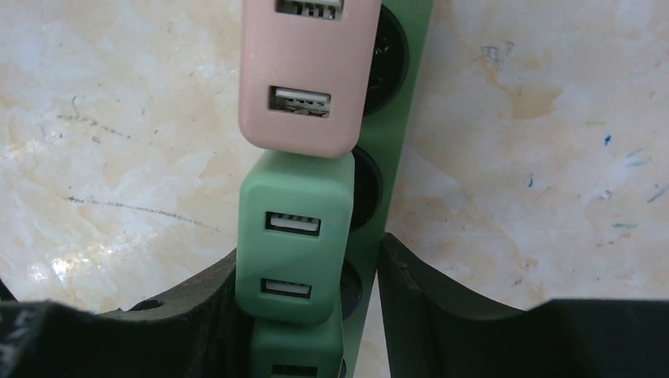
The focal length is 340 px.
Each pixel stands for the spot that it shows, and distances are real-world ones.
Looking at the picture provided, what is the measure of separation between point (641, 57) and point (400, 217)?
11.3cm

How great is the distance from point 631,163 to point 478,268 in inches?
3.14

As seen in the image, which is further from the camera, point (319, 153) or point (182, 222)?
point (182, 222)

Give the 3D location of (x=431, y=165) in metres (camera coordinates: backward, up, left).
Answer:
(-0.150, 0.011, -0.042)

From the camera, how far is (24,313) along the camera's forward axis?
3.3 centimetres

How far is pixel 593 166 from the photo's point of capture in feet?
0.483

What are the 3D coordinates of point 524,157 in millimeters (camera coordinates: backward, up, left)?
(-147, 15, -82)

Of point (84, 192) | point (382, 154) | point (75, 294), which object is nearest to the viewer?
point (382, 154)

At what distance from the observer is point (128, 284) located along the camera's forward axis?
179 millimetres

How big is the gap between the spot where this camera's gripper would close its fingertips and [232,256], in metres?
0.048

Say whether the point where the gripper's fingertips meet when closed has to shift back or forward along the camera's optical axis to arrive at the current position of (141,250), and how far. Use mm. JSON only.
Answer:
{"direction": "forward", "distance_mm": 22}

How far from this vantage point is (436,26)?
0.427 feet

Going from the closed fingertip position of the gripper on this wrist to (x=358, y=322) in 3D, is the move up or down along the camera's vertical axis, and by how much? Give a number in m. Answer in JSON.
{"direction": "down", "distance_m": 0.034}

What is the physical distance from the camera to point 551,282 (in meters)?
0.169

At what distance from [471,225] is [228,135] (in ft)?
0.387

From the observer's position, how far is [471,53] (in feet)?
0.436

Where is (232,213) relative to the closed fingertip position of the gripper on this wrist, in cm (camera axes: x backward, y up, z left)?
(-1.3, 1.0, 4.5)

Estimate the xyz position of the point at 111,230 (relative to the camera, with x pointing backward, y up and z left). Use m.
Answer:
(-0.168, -0.019, 0.111)

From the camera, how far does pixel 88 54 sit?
0.139 metres

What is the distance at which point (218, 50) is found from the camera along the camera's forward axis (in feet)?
0.447

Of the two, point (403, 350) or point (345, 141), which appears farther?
point (403, 350)

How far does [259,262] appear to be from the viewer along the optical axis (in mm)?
81

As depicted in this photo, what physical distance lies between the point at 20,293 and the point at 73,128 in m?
0.105

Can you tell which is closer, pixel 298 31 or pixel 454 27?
pixel 298 31

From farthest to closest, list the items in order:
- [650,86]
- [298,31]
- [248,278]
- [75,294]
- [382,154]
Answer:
[75,294] > [650,86] > [382,154] > [248,278] > [298,31]

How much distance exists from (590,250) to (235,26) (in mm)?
189
